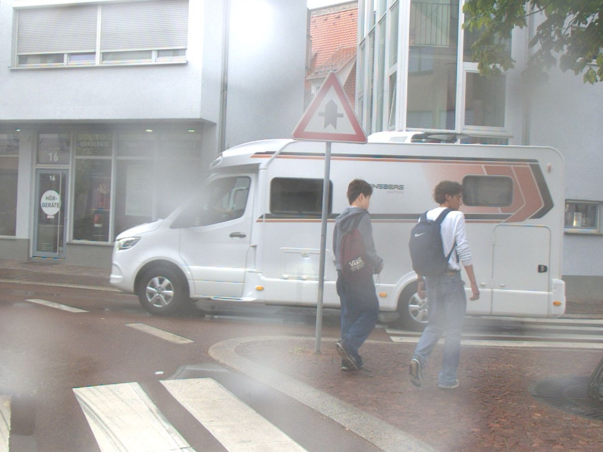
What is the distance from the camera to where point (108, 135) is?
18365mm

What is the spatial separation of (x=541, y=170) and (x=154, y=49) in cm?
924

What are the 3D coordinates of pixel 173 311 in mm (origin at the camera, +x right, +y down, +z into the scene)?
(-1919, 1227, 10658)

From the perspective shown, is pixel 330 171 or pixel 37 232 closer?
pixel 330 171

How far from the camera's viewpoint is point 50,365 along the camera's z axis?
698 centimetres

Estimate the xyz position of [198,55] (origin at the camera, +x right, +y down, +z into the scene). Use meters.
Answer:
(-2.26, -3.57, 15.47)

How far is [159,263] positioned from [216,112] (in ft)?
20.5

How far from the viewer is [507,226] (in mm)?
10389

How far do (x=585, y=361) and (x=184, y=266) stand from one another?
583 cm

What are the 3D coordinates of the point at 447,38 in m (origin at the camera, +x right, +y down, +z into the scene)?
(1.53, -1.88, 7.57)

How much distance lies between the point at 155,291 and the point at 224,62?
744 cm

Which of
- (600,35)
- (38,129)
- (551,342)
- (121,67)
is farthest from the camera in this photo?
(38,129)

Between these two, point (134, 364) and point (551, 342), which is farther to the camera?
point (551, 342)

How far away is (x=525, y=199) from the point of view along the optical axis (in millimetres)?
10427

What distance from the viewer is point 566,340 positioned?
988cm

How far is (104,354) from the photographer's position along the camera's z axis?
24.6 ft

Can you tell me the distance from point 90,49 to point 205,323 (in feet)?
29.5

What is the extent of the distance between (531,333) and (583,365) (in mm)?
2865

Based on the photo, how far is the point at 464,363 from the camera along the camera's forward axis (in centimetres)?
662

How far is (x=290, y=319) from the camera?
10.5m

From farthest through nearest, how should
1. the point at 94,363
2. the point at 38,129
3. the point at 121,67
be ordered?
the point at 38,129 → the point at 121,67 → the point at 94,363

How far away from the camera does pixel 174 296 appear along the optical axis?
10.6 metres
